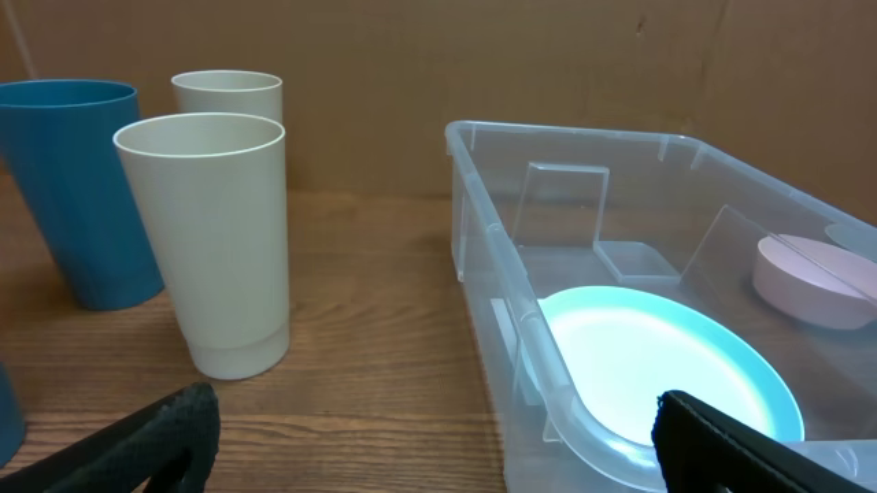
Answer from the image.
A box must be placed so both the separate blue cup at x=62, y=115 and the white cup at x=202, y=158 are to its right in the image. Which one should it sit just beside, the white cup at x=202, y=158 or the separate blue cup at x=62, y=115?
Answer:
The separate blue cup.
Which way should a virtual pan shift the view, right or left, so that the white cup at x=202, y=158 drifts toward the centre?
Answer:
Left.
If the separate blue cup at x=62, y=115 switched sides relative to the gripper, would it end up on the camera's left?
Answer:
No.
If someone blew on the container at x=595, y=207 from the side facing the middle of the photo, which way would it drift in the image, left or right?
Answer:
Right.
